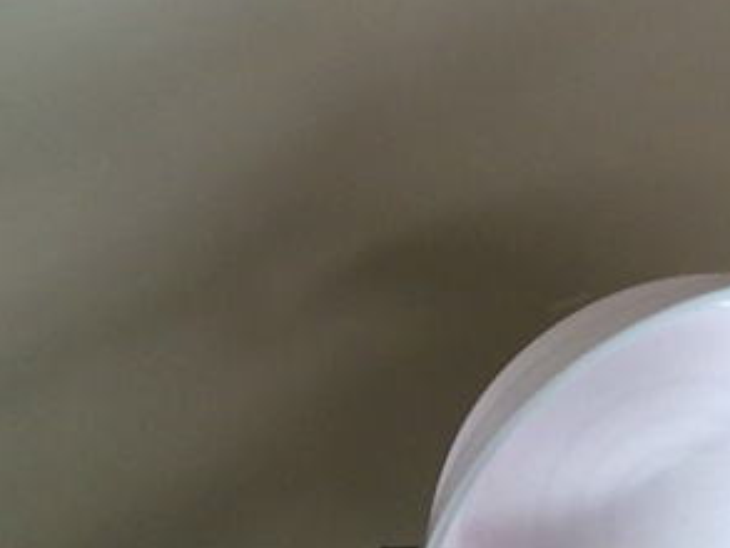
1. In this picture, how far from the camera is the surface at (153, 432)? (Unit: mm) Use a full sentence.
The surface at (153, 432) appears at a camera distance of 331 millimeters.
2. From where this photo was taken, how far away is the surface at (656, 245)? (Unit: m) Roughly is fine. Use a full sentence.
The surface at (656, 245) sits 0.33 meters from the camera.
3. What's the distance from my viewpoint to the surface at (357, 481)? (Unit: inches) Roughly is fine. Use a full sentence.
From the lens, the surface at (357, 481) is about 14 inches away.
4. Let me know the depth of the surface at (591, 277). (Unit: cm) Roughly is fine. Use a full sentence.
The surface at (591, 277) has a depth from the camera of 33 centimeters.
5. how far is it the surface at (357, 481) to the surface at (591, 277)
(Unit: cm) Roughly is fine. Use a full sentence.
As the crow flies, the surface at (357, 481) to the surface at (591, 277) is 11 centimeters.
